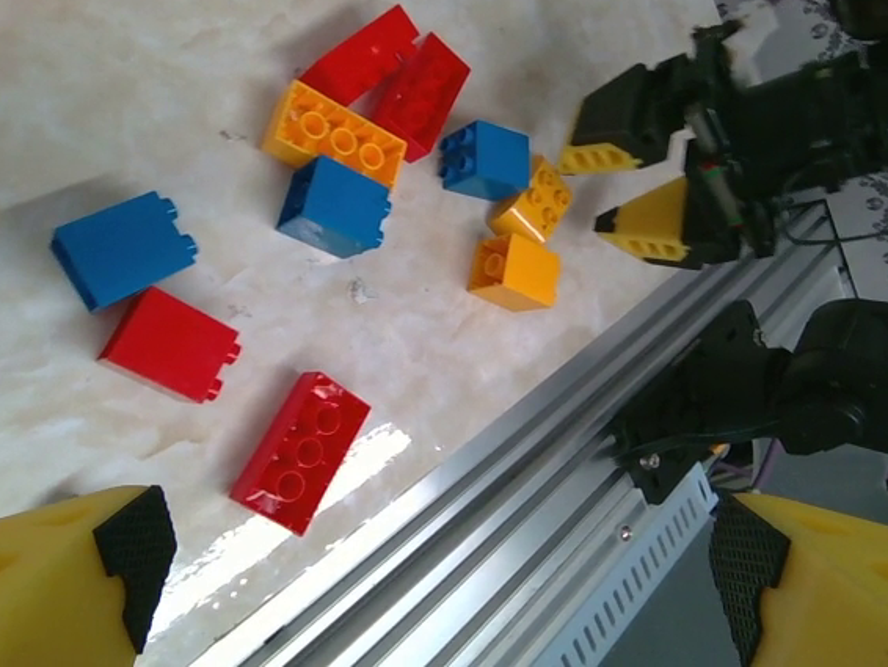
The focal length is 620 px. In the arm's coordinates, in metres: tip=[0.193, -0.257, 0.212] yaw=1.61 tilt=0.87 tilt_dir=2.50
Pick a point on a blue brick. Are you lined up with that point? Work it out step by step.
Blue brick: pixel (338, 207)
Going straight down, the gripper lands at: (150, 448)
Offset right in the picture ≈ 0.063 m
Offset up in the picture ≈ 0.106 m
Picture right, in the arm's axes = (cos(yaw), sin(yaw)) = (cos(1.61), sin(1.61)) = (-0.039, 0.999)
Picture up, in the arm's axes = (-sin(yaw), cos(yaw)) = (-0.999, -0.039)
Move = offset right · picture right + offset up · picture up = 0.063 · (-0.039, 0.999) + 0.106 · (-0.999, -0.039) = (-0.108, 0.059) m
Goal = tip + move = (0.193, -0.257) + (-0.108, 0.059) = (0.085, -0.198) m
Length of the move = √((-0.108)² + 0.059²) = 0.123 m
Lined up (within 0.02 m)? 0.123 ≥ 0.02, so no
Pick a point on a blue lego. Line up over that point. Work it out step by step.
Blue lego: pixel (113, 251)
Going straight down, the gripper lands at: (150, 448)
Offset right in the picture ≈ -0.025 m
Offset up in the picture ≈ 0.072 m
Picture right, in the arm's axes = (cos(yaw), sin(yaw)) = (cos(1.61), sin(1.61)) = (-0.039, 0.999)
Picture up, in the arm's axes = (-sin(yaw), cos(yaw)) = (-0.999, -0.039)
Move = offset right · picture right + offset up · picture up = -0.025 · (-0.039, 0.999) + 0.072 · (-0.999, -0.039) = (-0.071, -0.028) m
Goal = tip + move = (0.193, -0.257) + (-0.071, -0.028) = (0.122, -0.285) m
Length of the move = √((-0.071)² + (-0.028)²) = 0.076 m
Already lined up (within 0.02 m)? 0.076 ≥ 0.02, so no
